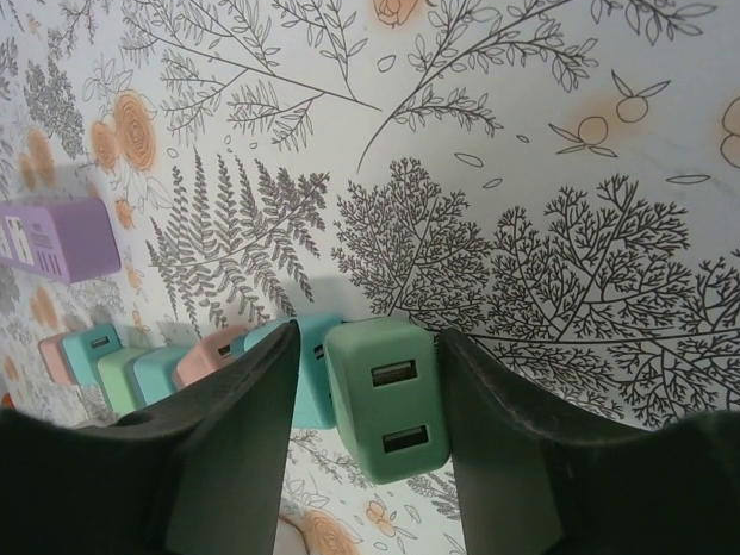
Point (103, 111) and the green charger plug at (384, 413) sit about 0.236 m from each other.
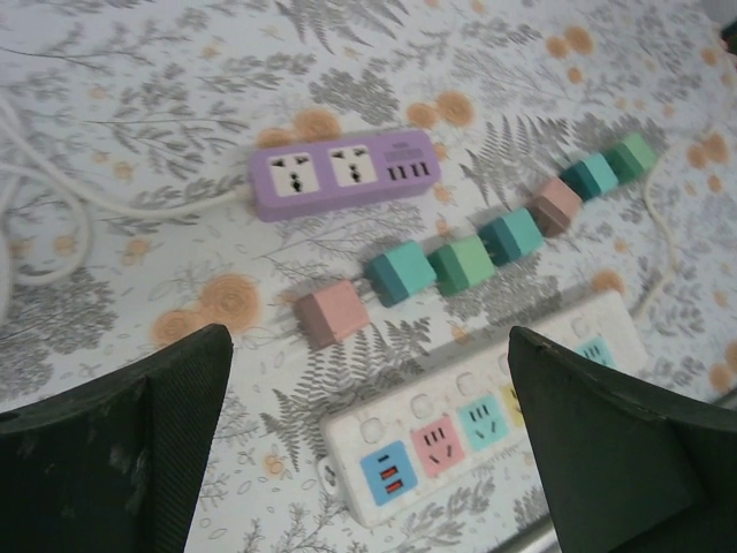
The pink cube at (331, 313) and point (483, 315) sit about 0.148 m from each other.
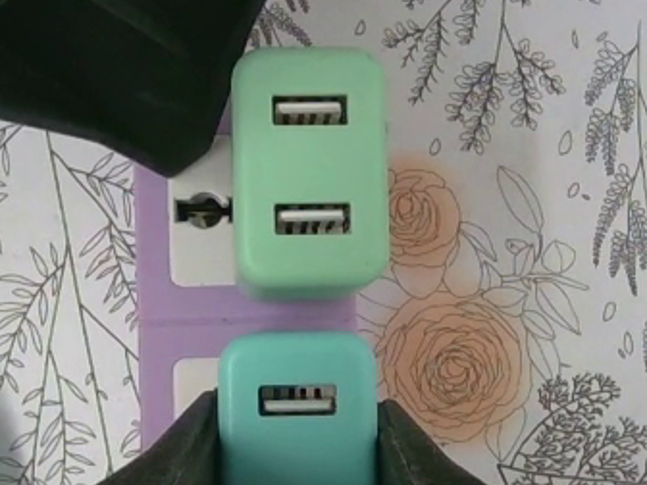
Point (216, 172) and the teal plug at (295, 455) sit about 0.074 m from each other.
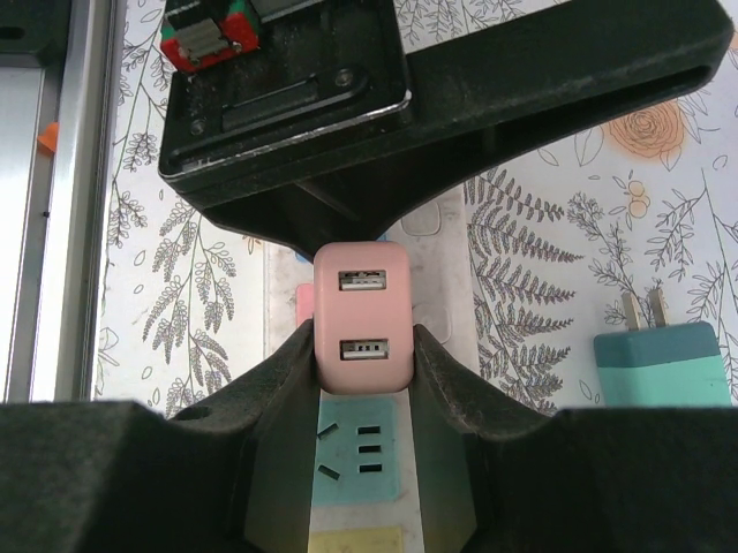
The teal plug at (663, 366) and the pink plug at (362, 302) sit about 0.131 m from each other.
